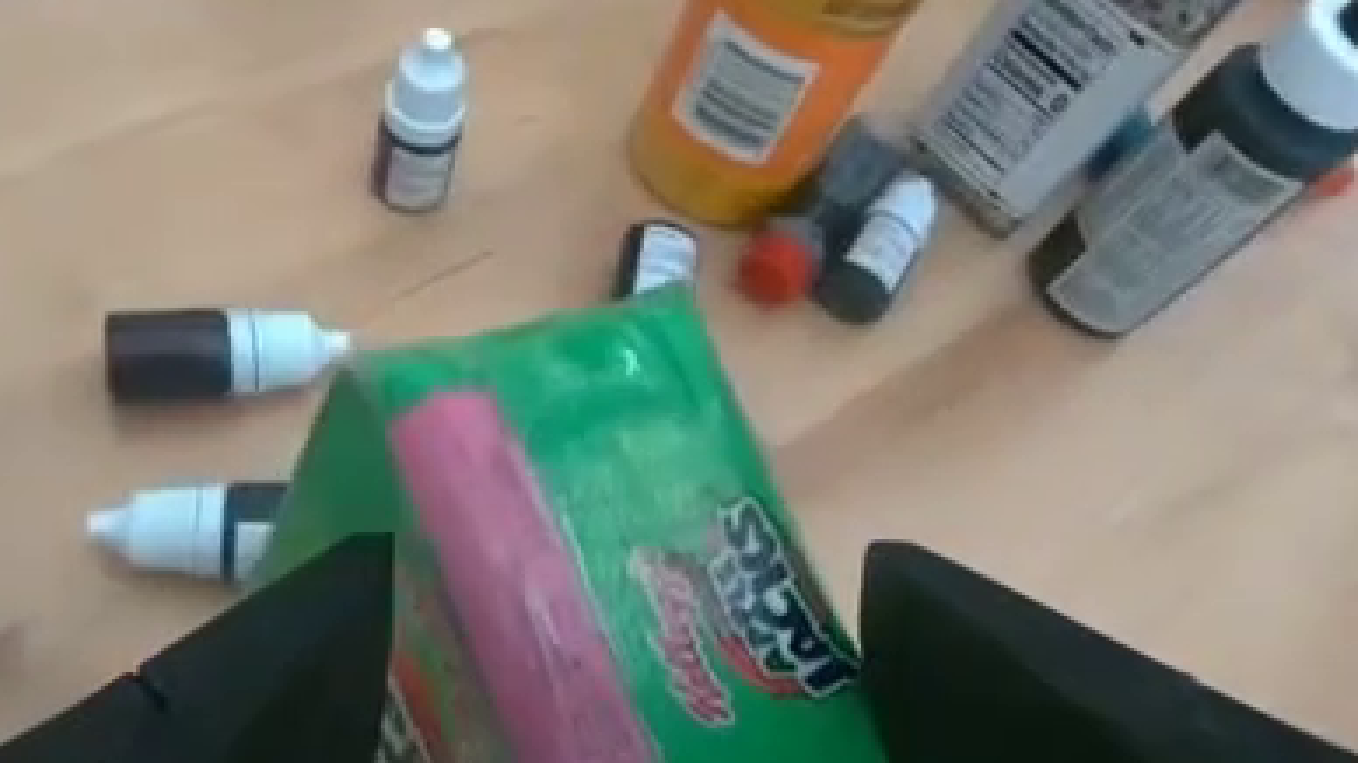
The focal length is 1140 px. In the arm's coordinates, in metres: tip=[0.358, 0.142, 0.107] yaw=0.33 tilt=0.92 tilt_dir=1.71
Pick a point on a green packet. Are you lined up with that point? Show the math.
Green packet: pixel (607, 638)
Going straight down, the gripper lands at: (653, 577)
Error right in the image ~ -0.007 m
Error up in the image ~ -0.008 m
Image right, in the arm's axes = (cos(yaw), sin(yaw)) = (cos(0.33), sin(0.33)) = (0.946, 0.324)
Image up, in the arm's axes = (-sin(yaw), cos(yaw)) = (-0.324, 0.946)
Move = error right * image right + error up * image up = -0.007 * (0.946, 0.324) + (-0.008) * (-0.324, 0.946) = (-0.004, -0.010) m
Target = tip + move = (0.358, 0.142) + (-0.004, -0.010) = (0.354, 0.132) m
Length of the move = sqrt((-0.004)**2 + (-0.010)**2) = 0.011 m
Lined up (within 0.02 m)? 0.011 < 0.02, so yes
